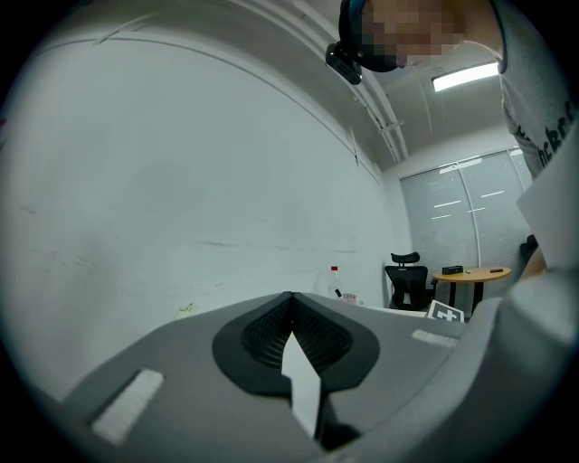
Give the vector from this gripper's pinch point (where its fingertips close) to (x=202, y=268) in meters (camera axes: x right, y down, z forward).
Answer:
(-0.278, 0.063, 0.258)

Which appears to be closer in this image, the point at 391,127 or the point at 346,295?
the point at 346,295

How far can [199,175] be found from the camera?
390mm

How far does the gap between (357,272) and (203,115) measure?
1.306 metres

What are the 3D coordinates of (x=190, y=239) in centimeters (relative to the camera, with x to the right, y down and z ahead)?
(-30.1, 2.7, 35.8)

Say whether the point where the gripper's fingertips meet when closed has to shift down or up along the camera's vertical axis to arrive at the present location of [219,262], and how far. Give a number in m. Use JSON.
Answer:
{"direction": "down", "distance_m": 0.051}

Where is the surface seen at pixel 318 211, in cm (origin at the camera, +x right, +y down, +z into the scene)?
(16.0, -10.7, 75.1)

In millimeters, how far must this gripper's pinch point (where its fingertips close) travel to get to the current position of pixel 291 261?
484

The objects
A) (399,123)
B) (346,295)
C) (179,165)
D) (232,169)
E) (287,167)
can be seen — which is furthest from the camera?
(399,123)

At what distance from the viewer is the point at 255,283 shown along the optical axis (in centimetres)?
46.9

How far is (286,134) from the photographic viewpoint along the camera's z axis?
0.682 metres

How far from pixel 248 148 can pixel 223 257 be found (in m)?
0.451

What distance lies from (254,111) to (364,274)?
1355 mm

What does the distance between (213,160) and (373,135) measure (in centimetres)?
314.6

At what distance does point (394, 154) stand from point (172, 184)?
291.3 centimetres

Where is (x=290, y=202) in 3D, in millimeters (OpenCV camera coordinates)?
(2, -132, 630)

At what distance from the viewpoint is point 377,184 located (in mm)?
1758

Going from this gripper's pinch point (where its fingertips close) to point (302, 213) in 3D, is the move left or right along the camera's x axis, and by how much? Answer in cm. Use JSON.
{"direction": "right", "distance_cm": 5.2}

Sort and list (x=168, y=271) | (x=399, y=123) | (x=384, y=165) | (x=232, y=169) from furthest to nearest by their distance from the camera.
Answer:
(x=384, y=165) → (x=399, y=123) → (x=232, y=169) → (x=168, y=271)

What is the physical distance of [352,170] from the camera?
117.8 cm

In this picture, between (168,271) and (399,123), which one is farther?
(399,123)

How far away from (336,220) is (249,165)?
60.6cm

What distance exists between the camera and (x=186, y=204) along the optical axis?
36.1cm

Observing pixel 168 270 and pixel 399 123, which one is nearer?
pixel 168 270

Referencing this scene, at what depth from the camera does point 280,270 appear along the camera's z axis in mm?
542

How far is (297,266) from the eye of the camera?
1.970 feet

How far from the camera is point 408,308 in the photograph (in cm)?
121.7
